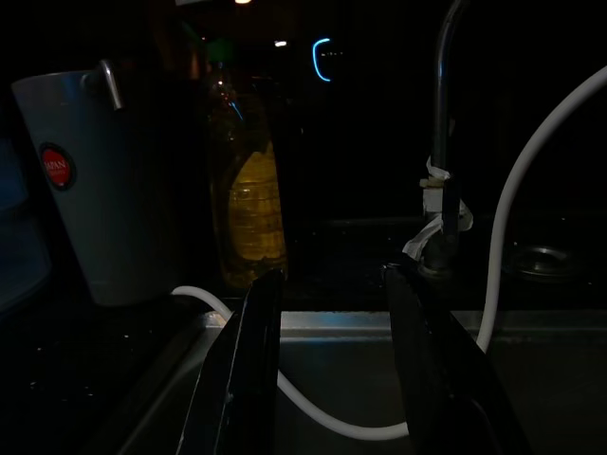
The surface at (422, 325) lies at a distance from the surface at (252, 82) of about 37.2cm.
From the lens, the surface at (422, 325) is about 7.8cm away.
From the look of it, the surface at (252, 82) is 40.3cm from the camera.
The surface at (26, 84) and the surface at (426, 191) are 39.9cm apart.
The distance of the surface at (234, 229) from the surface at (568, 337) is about 35.1cm.
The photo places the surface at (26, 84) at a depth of 36.1cm.
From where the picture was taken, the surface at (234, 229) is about 44.1cm away.
